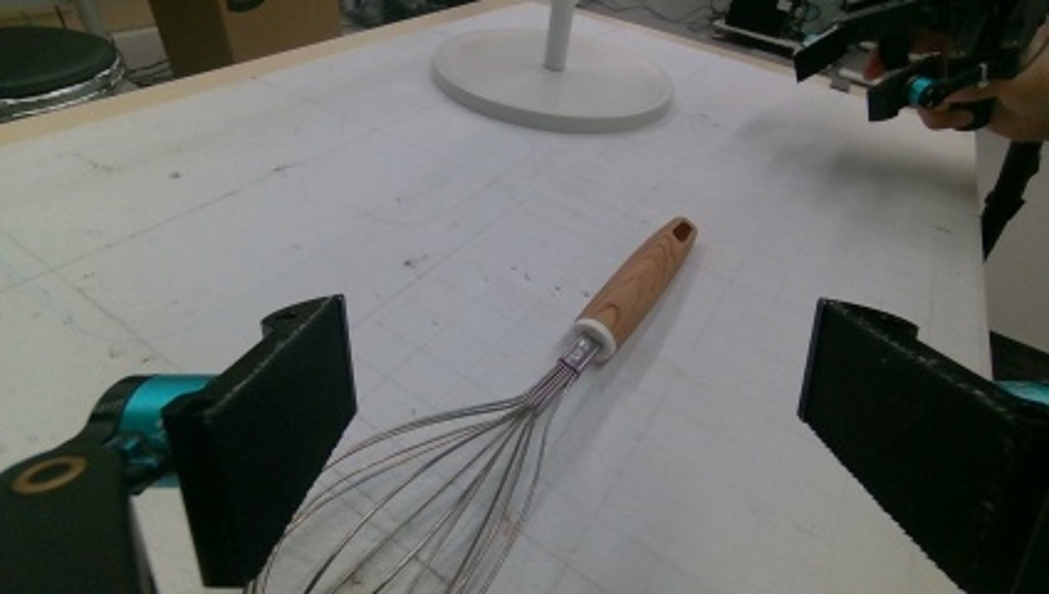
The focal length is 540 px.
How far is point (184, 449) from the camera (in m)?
0.060
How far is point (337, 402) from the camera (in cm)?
9.2
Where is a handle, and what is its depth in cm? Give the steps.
Pixel: (609, 318)
Edges: (619, 270), (655, 301)
Size in the image = √((655 - 619)² + (301 - 270)²) = 48 px
True size ≈ 2.1 cm
Distance = focal length · true size / size in the image = 540 · 2.1 / 48 = 23.6 cm
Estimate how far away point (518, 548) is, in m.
0.168
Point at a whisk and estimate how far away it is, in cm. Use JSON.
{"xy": [439, 476], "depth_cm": 18.3}
